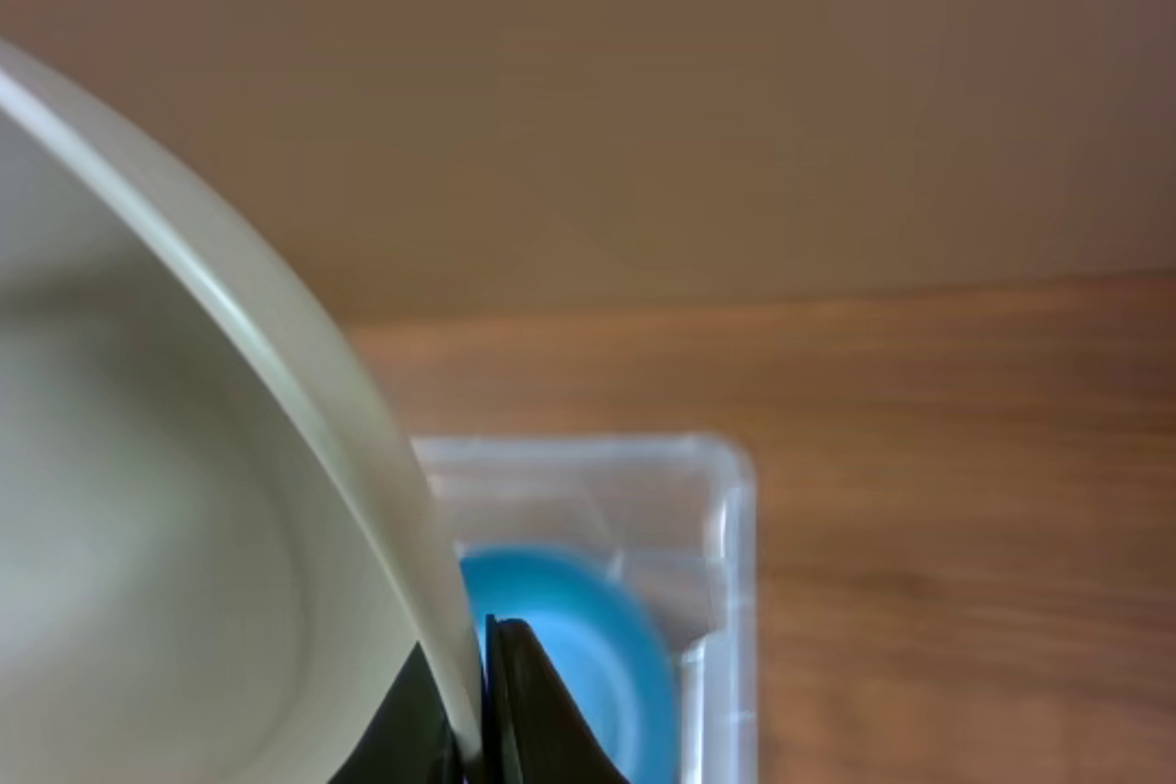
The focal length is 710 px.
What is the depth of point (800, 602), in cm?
43.8
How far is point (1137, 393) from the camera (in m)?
0.439
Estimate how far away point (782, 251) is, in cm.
53.0
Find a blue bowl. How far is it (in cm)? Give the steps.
Position in the image: (536, 586)
Edge pixels: (471, 553), (678, 730)
Size in the image = sqrt((678 - 471)^2 + (730 - 553)^2) = 272 px
Physical size ≈ 15.8 cm
Distance from the camera = focal length * physical size / size in the image = 710 * 15.8 / 272 = 41.2 cm
